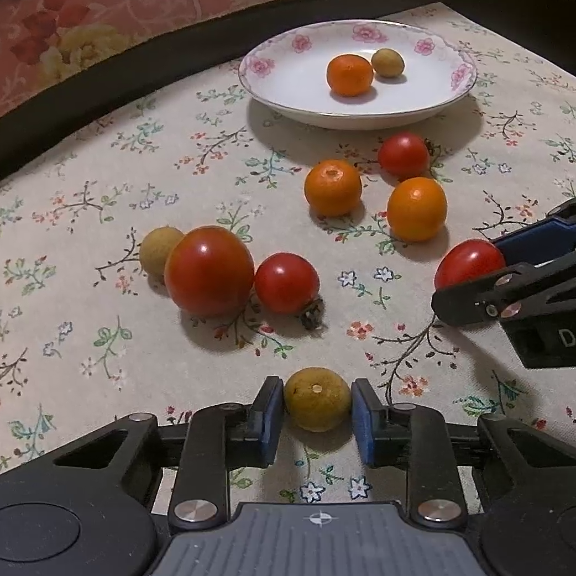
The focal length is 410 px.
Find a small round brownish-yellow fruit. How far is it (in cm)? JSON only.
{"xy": [318, 399], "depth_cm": 14.6}
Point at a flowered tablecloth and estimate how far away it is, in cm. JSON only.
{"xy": [44, 306], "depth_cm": 20.7}
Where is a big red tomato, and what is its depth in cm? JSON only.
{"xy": [210, 271], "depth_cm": 17.3}
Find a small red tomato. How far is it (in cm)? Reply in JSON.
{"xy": [403, 155], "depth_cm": 23.3}
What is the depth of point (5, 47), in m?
0.236
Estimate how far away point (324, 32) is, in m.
0.331
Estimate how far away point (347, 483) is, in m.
0.150
